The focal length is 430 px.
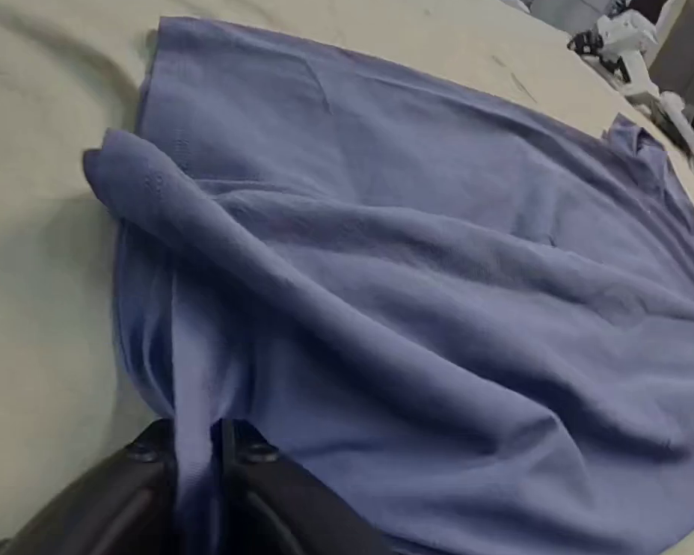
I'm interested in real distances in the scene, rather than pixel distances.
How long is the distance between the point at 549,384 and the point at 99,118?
0.218 meters

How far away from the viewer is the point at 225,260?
118mm

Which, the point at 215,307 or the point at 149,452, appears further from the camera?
the point at 215,307

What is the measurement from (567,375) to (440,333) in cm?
6.2

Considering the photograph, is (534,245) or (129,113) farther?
(534,245)

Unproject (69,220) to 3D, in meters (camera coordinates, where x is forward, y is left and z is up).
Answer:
(0.124, 0.095, 0.020)

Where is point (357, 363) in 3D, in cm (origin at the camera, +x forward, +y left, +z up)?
(12.6, -0.4, -2.5)

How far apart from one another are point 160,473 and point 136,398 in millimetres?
35

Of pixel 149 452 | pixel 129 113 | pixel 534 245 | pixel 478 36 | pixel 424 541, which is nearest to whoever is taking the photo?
pixel 149 452

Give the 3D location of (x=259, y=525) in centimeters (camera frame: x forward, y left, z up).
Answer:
(7.2, 1.3, -4.7)

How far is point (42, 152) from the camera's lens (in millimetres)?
133

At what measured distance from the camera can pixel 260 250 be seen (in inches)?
4.77

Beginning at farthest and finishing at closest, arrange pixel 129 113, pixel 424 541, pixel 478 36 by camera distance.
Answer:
pixel 478 36 → pixel 129 113 → pixel 424 541

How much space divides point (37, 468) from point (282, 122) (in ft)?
0.560

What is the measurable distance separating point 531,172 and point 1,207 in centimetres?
28.6

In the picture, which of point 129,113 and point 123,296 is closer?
point 123,296

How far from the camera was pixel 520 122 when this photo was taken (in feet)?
0.939

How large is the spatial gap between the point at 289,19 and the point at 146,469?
12.64 inches

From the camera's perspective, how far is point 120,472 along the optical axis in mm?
71

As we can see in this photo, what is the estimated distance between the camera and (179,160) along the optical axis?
14.8 centimetres

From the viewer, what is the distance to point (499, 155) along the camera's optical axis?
254 mm

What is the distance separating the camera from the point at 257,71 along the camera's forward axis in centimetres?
20.8

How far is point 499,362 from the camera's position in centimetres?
15.2
